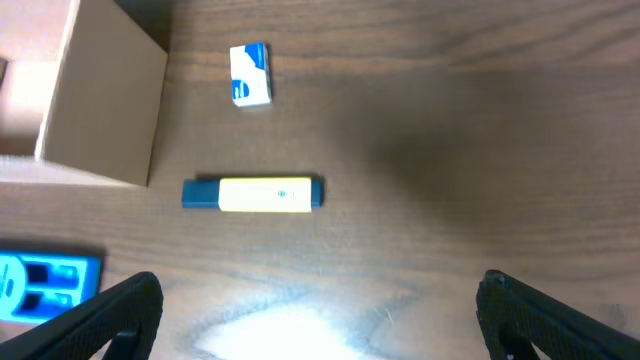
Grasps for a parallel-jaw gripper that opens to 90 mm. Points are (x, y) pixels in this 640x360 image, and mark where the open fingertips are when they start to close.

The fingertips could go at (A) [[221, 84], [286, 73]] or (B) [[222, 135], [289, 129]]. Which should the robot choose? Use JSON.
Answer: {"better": "A", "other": "misses"}

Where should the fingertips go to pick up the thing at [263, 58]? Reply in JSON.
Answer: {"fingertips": [[225, 82], [281, 72]]}

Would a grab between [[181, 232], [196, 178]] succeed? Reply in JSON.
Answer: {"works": false, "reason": "off_balance"}

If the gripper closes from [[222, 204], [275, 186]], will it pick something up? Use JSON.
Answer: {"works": false, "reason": "too_narrow"}

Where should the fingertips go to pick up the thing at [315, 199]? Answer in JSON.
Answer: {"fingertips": [[252, 222], [254, 168]]}

